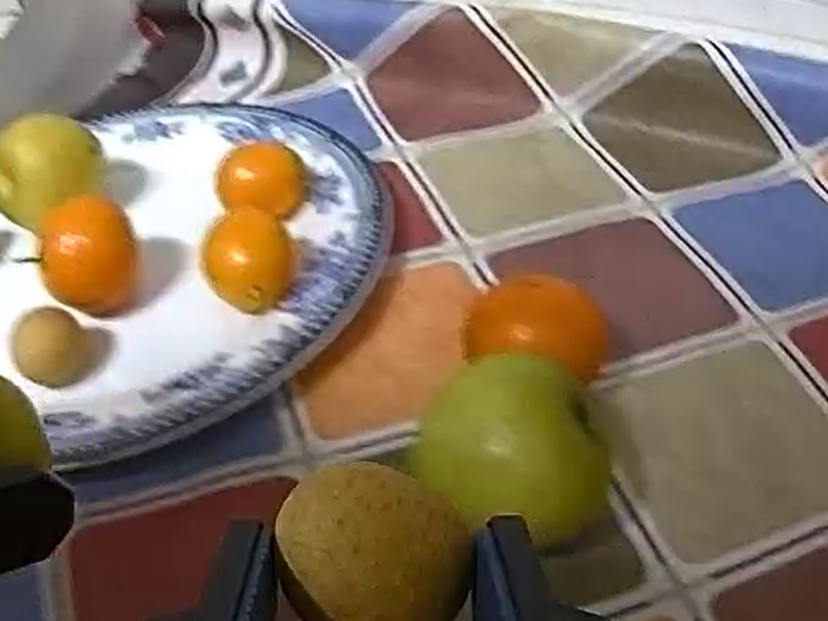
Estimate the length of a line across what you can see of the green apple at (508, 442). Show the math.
Physical size ≈ 4.7 cm
Endpoints: (423, 417), (610, 472)
Apparent size = sqrt((610 - 423)^2 + (472 - 417)^2) = 195 px
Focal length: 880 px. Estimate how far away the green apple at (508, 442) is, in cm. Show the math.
Depth = focal length * physical size / apparent size = 880 * 4.7 / 195 = 21.2 cm
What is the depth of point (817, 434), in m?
0.232
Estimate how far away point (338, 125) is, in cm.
39.7
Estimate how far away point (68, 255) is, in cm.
28.4
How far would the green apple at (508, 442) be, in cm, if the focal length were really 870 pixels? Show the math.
Depth = focal length * physical size / apparent size = 870 * 4.7 / 195 = 21.0 cm
